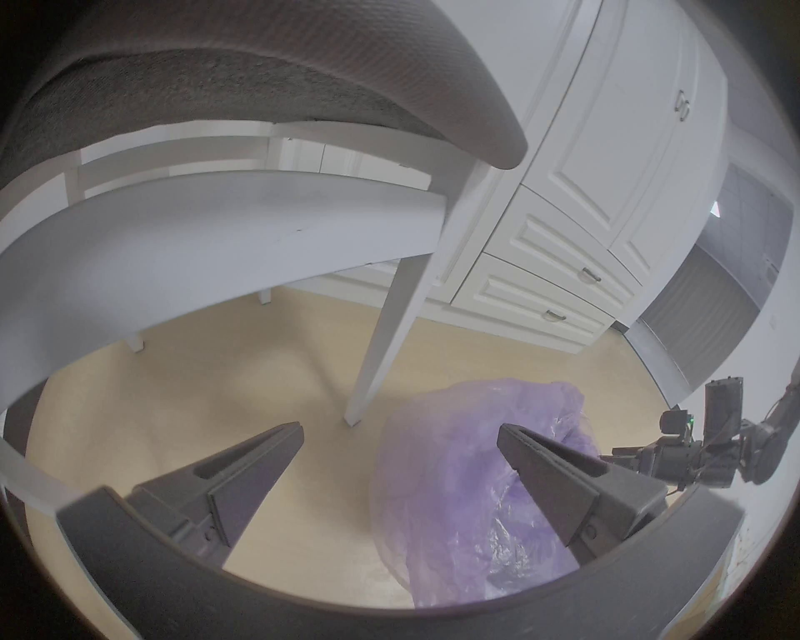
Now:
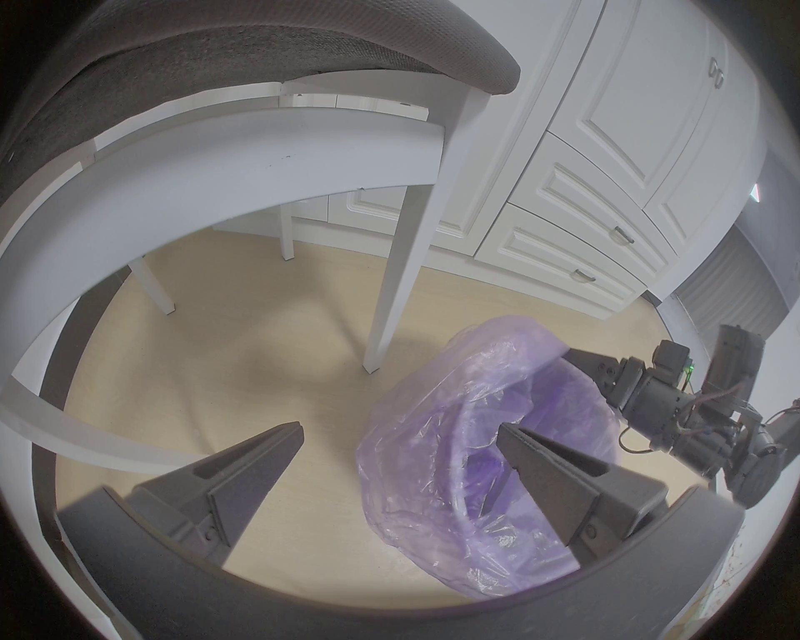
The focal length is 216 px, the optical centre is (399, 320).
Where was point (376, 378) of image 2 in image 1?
[358, 431]
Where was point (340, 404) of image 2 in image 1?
[322, 459]
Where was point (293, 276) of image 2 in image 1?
[271, 321]
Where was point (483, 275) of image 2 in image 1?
[460, 320]
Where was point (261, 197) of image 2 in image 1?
[269, 275]
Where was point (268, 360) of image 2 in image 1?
[244, 411]
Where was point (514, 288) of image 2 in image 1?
[489, 332]
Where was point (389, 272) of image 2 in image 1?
[379, 331]
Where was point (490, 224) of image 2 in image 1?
[466, 272]
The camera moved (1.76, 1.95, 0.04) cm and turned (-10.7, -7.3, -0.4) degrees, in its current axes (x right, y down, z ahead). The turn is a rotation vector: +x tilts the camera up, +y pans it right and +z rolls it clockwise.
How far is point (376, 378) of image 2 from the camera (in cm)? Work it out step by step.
Same point in image 1: (358, 431)
Lens distortion: too large to triangulate
Depth by eye ≈ 40.5 cm
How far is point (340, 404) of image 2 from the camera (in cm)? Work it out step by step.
Same point in image 1: (322, 459)
Lens distortion: too large to triangulate
Depth by eye ≈ 36.0 cm
